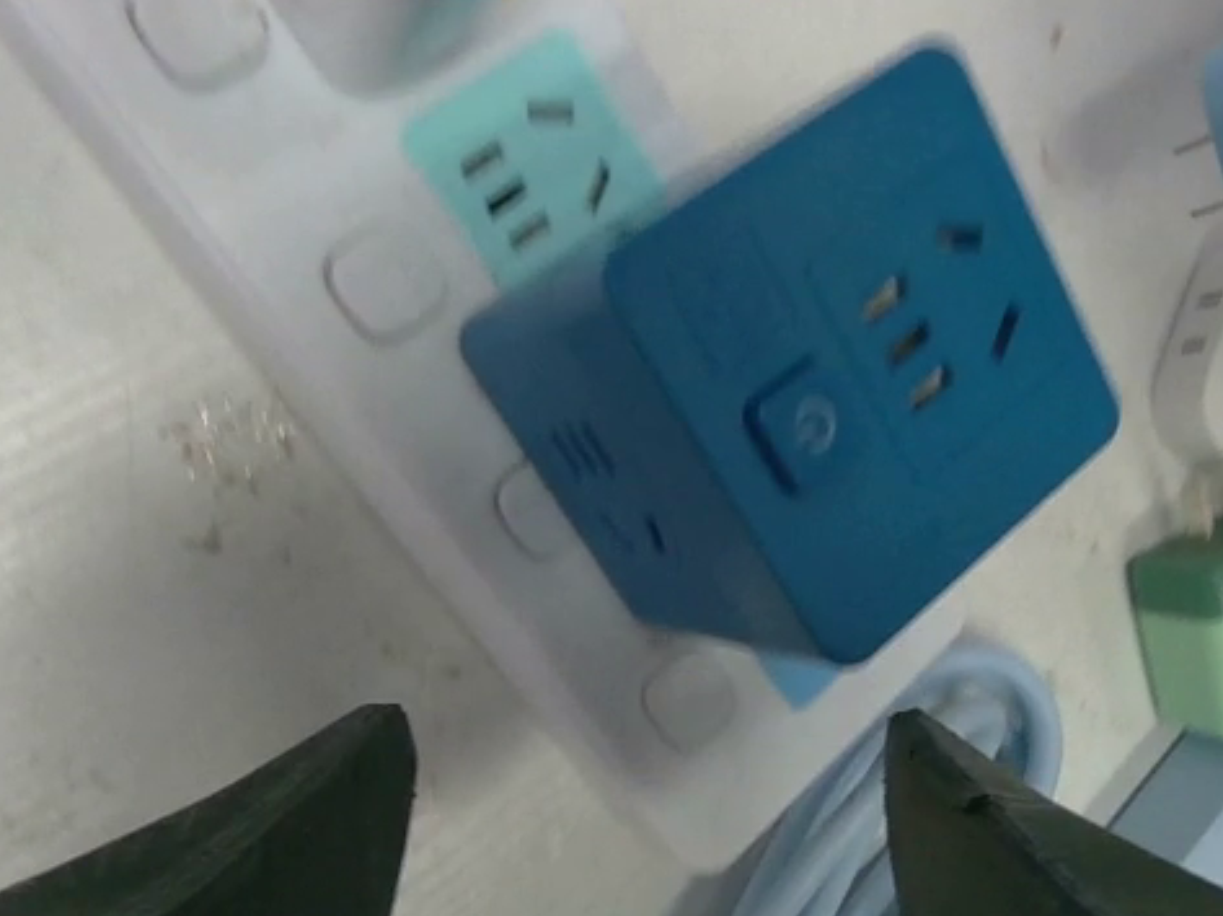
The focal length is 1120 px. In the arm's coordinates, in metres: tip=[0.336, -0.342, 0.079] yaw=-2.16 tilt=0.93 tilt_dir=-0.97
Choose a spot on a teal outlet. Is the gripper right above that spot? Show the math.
Teal outlet: pixel (531, 161)
Spot straight below the gripper: (500, 675)
Gap right in the picture ≈ -0.001 m
Gap up in the picture ≈ 0.087 m
Picture right, in the arm's axes = (cos(yaw), sin(yaw)) = (cos(-2.16), sin(-2.16)) = (-0.556, -0.831)
Picture up, in the arm's axes = (-sin(yaw), cos(yaw)) = (0.831, -0.556)
Move = gap right * picture right + gap up * picture up = -0.001 * (-0.556, -0.831) + 0.087 * (0.831, -0.556) = (0.073, -0.048) m
Goal = tip + move = (0.336, -0.342) + (0.073, -0.048) = (0.409, -0.390) m
Length of the move = sqrt(0.073^2 + (-0.048)^2) = 0.087 m
Lined up (within 0.02 m)? 0.087 >= 0.02, so no
